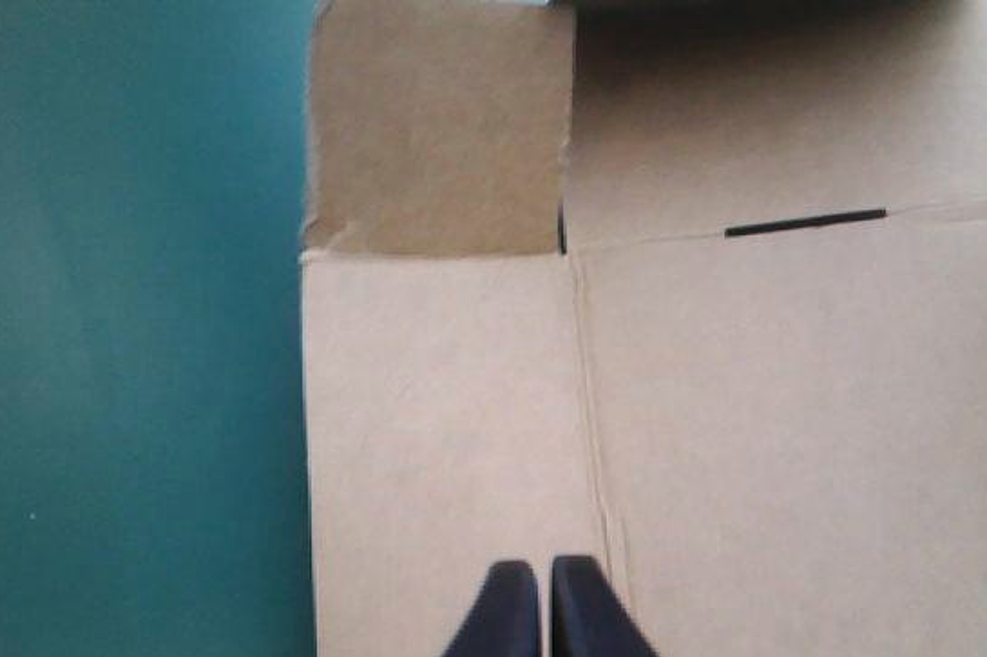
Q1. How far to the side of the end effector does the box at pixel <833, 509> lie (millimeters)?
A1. Right by 112 mm.

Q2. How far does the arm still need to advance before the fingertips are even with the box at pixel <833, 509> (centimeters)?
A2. 19.8 cm.

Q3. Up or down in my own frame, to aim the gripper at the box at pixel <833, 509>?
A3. Down.

